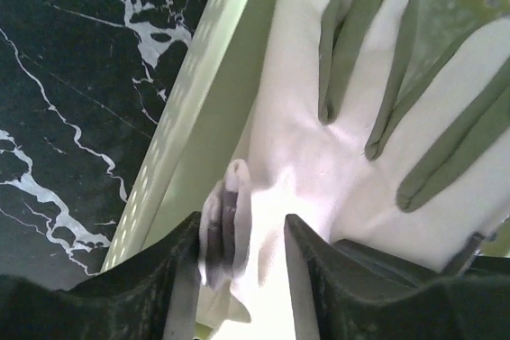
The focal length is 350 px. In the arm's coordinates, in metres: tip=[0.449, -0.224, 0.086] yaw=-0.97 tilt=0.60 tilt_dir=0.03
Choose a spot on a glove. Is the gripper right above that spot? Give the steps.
Glove: at (307, 164)
Going straight down, the gripper lands at: (207, 169)
Offset right in the picture ≈ 0.046 m
Offset up in the picture ≈ 0.009 m
Picture right, in the arm's axes = (cos(yaw), sin(yaw)) = (cos(-0.97), sin(-0.97)) = (0.565, -0.825)
Picture up, in the arm's axes = (-sin(yaw), cos(yaw)) = (0.825, 0.565)
Move = offset right × picture right + offset up × picture up = 0.046 × (0.565, -0.825) + 0.009 × (0.825, 0.565) = (0.033, -0.033) m
Target = tip + move = (0.449, -0.224) + (0.033, -0.033) = (0.482, -0.257) m
Length of the move = √(0.033² + (-0.033)²) = 0.047 m
Lined up (within 0.02 m)? 0.047 ≥ 0.02, so no
